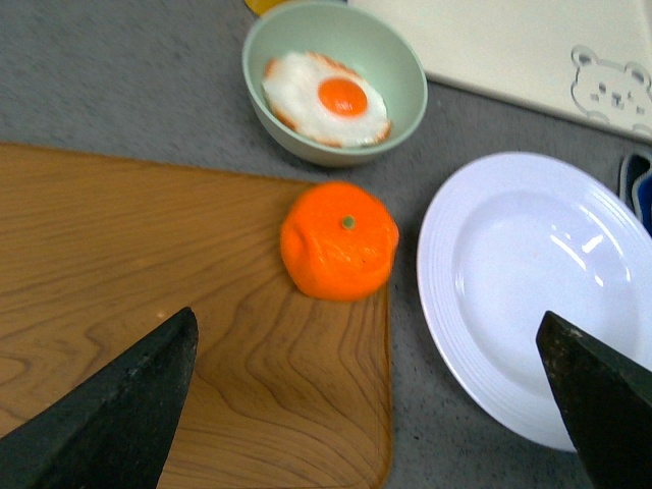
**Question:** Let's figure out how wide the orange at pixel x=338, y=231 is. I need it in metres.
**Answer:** 0.068 metres.

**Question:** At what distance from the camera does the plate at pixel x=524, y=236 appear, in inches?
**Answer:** 13.3 inches.

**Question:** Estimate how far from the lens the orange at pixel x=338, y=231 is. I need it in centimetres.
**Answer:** 22.8 centimetres.

